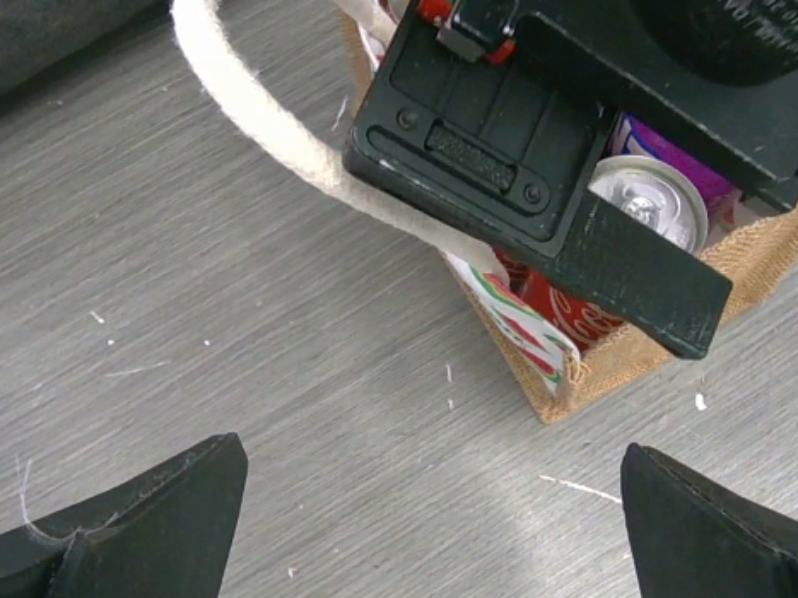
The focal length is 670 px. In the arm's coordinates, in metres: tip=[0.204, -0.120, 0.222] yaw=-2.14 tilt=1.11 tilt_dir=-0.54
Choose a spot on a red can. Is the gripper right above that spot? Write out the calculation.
Red can: at (583, 322)
Going straight down, the gripper lands at: (451, 497)
Gap right in the picture ≈ 0.049 m
Gap up in the picture ≈ 0.055 m
Picture right, in the arm's axes = (cos(yaw), sin(yaw)) = (cos(-2.14), sin(-2.14)) = (-0.539, -0.842)
Picture up, in the arm's axes = (-sin(yaw), cos(yaw)) = (0.842, -0.539)
Move = gap right · picture right + gap up · picture up = 0.049 · (-0.539, -0.842) + 0.055 · (0.842, -0.539) = (0.020, -0.071) m
New position = tip + move = (0.204, -0.120) + (0.020, -0.071) = (0.224, -0.191) m
Distance to move = √(0.020² + (-0.071)²) = 0.074 m
Lined up (within 0.02 m)? 0.074 ≥ 0.02, so no
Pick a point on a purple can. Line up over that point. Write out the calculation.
Purple can: at (633, 139)
Going straight down, the gripper lands at: (451, 497)
Gap right in the picture ≈ 0.075 m
Gap up in the picture ≈ 0.137 m
Picture right, in the arm's axes = (cos(yaw), sin(yaw)) = (cos(-2.14), sin(-2.14)) = (-0.539, -0.842)
Picture up, in the arm's axes = (-sin(yaw), cos(yaw)) = (0.842, -0.539)
Move = gap right · picture right + gap up · picture up = 0.075 · (-0.539, -0.842) + 0.137 · (0.842, -0.539) = (0.075, -0.137) m
New position = tip + move = (0.204, -0.120) + (0.075, -0.137) = (0.279, -0.257) m
Distance to move = √(0.075² + (-0.137)²) = 0.156 m
Lined up before the move (within 0.02 m)? 0.156 ≥ 0.02, so no
